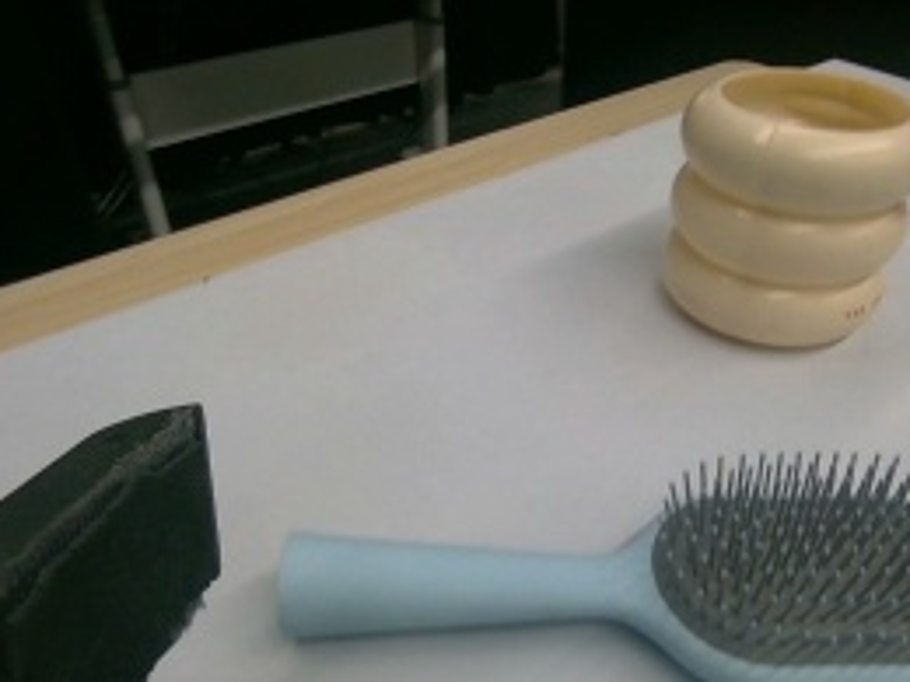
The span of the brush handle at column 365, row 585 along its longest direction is 99 mm.
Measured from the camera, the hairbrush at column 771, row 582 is 216 mm away.
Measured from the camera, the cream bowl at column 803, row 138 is 290 mm away.
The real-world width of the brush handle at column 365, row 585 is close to 23 mm.
